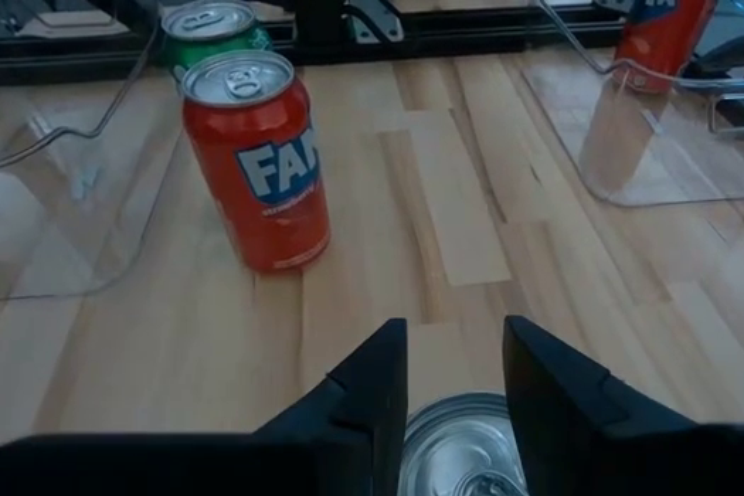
Query: how far is the red can at (x=247, y=121) from the green can at (x=209, y=27) in real life
Answer in a sentence.
Result: It's about 93 mm.
Query: Before I pick it up, is the red can at (x=247, y=121) wider than 30 mm? (yes/no)
Result: Yes
Query: Please estimate the real-world length of the red can at (x=247, y=121), taking its longest visible dimension. Tell me briefly.
Result: Around 127 mm long.
Query: distance camera the red can at (x=247, y=121)
Tell me briefly.
Result: Roughly 216 mm from the viewpoint.
